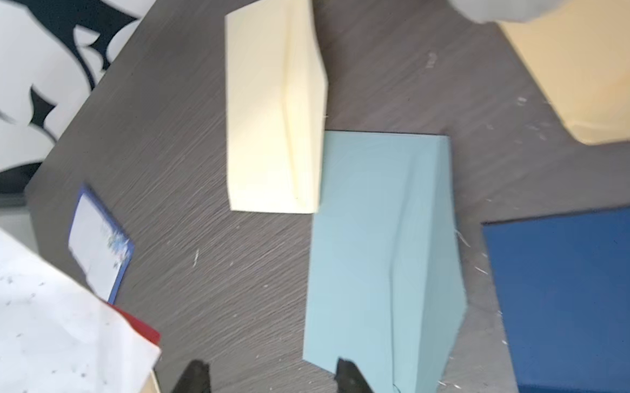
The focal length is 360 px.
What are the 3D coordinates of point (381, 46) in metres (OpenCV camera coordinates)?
(0.057, -0.126, 0.322)

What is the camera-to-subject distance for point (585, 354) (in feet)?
0.876

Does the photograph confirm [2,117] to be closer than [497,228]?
No

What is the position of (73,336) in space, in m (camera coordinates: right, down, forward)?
(-0.114, 0.061, 0.164)

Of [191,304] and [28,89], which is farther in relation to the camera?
[28,89]

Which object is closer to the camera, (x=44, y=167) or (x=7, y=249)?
(x=7, y=249)

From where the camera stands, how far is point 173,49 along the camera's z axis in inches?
18.45

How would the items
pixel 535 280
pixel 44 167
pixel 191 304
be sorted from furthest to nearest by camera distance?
1. pixel 44 167
2. pixel 191 304
3. pixel 535 280

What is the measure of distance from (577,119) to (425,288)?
0.515ft

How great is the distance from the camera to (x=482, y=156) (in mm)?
289

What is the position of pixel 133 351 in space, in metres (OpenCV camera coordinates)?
(-0.085, 0.067, 0.166)

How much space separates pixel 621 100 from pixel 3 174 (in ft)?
2.932

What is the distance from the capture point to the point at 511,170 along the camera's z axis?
28.0 centimetres

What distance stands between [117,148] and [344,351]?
0.441 metres

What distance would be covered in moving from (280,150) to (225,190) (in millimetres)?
97

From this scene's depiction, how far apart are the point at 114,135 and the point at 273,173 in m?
0.327

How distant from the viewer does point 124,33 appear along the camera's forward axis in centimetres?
52.1

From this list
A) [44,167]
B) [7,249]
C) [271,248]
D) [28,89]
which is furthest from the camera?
[44,167]

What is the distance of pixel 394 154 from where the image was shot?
32.2cm

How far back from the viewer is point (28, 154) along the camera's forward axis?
0.636m

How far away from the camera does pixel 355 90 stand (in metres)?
0.338

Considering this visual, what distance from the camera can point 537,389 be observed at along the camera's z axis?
0.928ft

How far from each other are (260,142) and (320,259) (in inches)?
5.32
